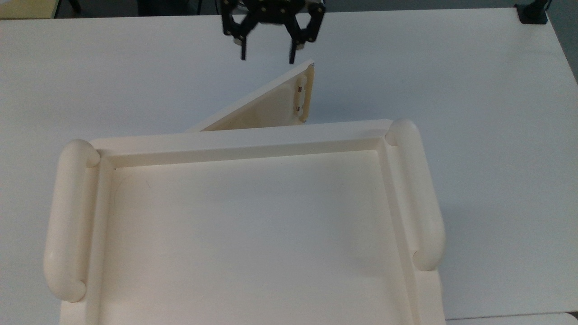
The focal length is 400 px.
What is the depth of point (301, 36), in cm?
58.2
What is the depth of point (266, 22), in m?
0.560
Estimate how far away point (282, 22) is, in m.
0.551
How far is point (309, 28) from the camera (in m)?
0.564
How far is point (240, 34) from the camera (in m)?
0.571
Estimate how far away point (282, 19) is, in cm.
54.7
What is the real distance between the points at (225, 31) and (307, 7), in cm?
11.9
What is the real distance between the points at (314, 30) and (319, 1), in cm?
4.0
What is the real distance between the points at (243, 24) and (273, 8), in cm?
4.8
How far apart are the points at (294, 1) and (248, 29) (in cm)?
7.6
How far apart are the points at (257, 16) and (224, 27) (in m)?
0.052
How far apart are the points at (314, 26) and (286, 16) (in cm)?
4.4
